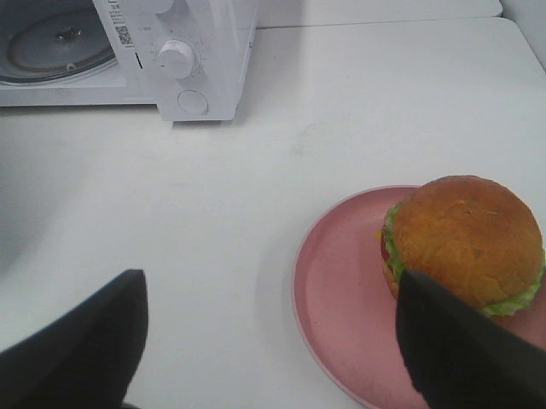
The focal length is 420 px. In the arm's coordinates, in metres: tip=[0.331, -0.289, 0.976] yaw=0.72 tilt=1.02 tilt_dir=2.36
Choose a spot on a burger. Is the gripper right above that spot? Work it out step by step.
Burger: pixel (463, 230)
Spot straight below the gripper: below the image
Gap right in the image: about 0.118 m
Gap up in the image: about 0.104 m
Image right, in the arm's axes = (cos(yaw), sin(yaw)) = (cos(0.72), sin(0.72)) = (0.752, 0.659)
Image up, in the arm's axes = (-sin(yaw), cos(yaw)) = (-0.659, 0.752)
Move = gap right * image right + gap up * image up = 0.118 * (0.752, 0.659) + 0.104 * (-0.659, 0.752) = (0.020, 0.156) m
Goal = tip + move = (0.331, -0.289) + (0.020, 0.156) = (0.351, -0.133) m
Length of the move = sqrt(0.020^2 + 0.156^2) = 0.157 m
Lined up (within 0.02 m)? 0.157 >= 0.02, so no
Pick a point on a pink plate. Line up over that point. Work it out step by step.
Pink plate: pixel (344, 302)
Spot straight below the gripper: below the image
Gap right in the image: about 0.041 m
Gap up in the image: about 0.094 m
Image right, in the arm's axes = (cos(yaw), sin(yaw)) = (cos(0.72), sin(0.72)) = (0.752, 0.659)
Image up, in the arm's axes = (-sin(yaw), cos(yaw)) = (-0.659, 0.752)
Move = gap right * image right + gap up * image up = 0.041 * (0.752, 0.659) + 0.094 * (-0.659, 0.752) = (-0.031, 0.098) m
Goal = tip + move = (0.331, -0.289) + (-0.031, 0.098) = (0.300, -0.191) m
Length of the move = sqrt((-0.031)^2 + 0.098^2) = 0.103 m
Lined up before the move (within 0.02 m)? 0.103 >= 0.02, so no
